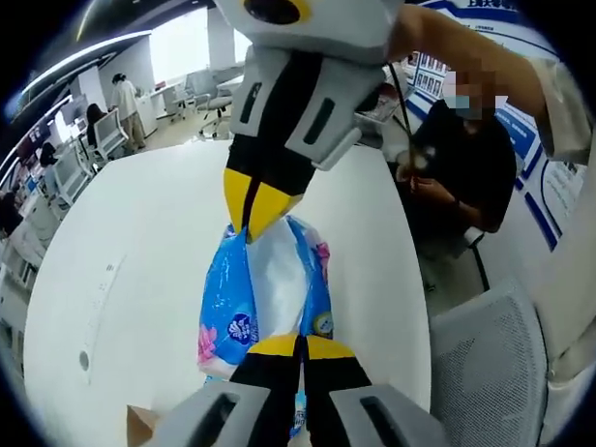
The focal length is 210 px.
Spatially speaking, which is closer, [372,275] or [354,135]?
[354,135]

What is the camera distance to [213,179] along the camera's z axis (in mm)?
450

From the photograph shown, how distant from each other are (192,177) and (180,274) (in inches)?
10.84

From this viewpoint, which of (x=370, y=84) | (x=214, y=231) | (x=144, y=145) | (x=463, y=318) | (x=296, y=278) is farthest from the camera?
(x=144, y=145)

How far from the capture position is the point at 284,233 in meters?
0.152

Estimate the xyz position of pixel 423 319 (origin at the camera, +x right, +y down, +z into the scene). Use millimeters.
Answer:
(190, 141, 240)

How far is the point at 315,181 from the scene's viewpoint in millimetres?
441

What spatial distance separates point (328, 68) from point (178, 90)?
14.062 ft

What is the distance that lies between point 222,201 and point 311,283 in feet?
1.071

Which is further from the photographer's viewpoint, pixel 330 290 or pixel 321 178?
pixel 321 178

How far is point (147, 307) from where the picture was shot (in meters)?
0.244

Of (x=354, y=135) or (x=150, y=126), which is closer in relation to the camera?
(x=354, y=135)

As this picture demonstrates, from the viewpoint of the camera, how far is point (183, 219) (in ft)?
1.205

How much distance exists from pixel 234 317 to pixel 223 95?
112.29 inches

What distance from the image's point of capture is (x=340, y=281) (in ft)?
0.942

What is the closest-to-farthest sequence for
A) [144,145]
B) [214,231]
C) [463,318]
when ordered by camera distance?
[463,318] < [214,231] < [144,145]

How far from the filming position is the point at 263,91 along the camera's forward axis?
9.6cm

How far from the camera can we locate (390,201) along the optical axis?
40.6 centimetres

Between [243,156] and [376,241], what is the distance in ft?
0.951

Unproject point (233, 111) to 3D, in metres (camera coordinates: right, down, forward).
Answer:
(-0.038, -0.068, 0.105)

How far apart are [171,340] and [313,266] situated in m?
0.248

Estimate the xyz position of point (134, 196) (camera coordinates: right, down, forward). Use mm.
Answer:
(-449, -85, 427)

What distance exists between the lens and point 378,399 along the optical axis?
42 millimetres
